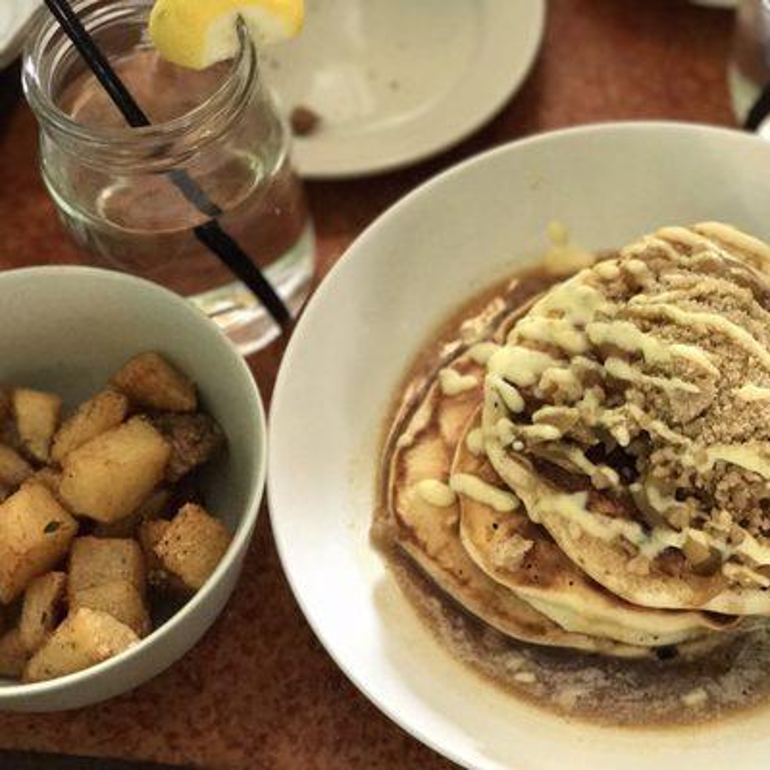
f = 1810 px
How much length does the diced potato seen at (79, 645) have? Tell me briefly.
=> Approximately 0.037 metres.
